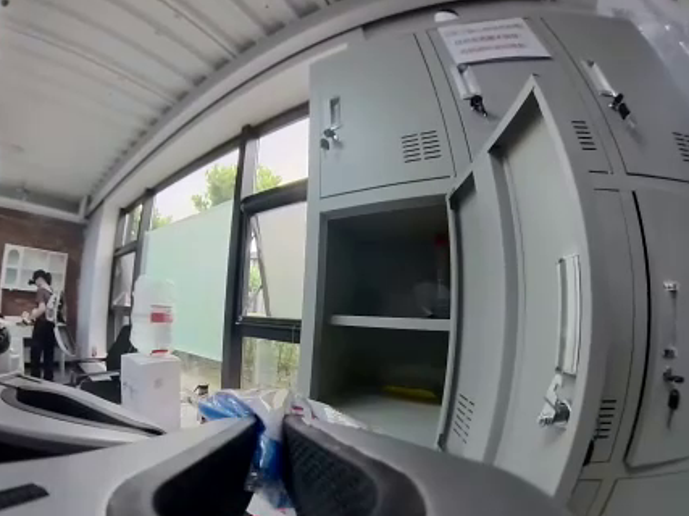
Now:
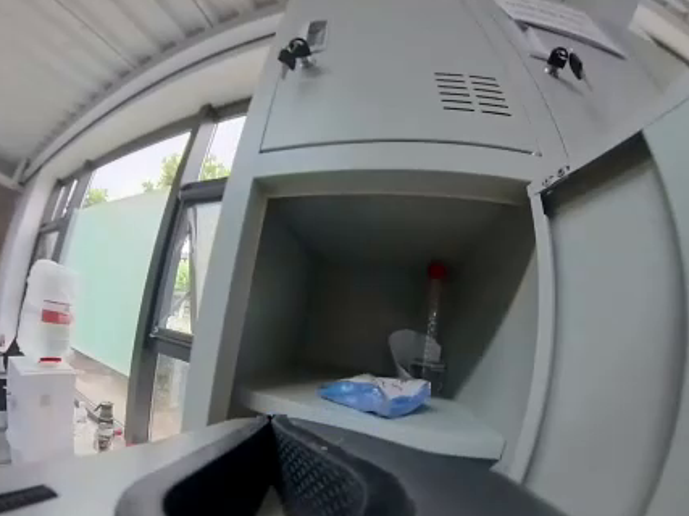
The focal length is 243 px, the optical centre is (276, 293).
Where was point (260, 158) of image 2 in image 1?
[321, 202]
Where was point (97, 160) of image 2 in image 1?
[156, 187]
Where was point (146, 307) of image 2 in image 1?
[229, 301]
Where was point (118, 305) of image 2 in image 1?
[202, 305]
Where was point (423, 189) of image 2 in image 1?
[399, 206]
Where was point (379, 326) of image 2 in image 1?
[410, 283]
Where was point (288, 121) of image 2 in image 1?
[331, 179]
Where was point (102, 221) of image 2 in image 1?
[174, 238]
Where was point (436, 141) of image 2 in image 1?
[401, 182]
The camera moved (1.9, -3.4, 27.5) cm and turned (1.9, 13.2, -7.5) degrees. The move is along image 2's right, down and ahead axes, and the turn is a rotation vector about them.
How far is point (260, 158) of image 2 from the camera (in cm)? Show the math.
Same point in image 1: (321, 202)
Lens distortion: too large to triangulate
Depth ≈ 22.5 cm
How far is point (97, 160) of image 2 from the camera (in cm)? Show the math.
Same point in image 1: (156, 187)
Lens distortion: too large to triangulate
Depth ≈ 204.3 cm
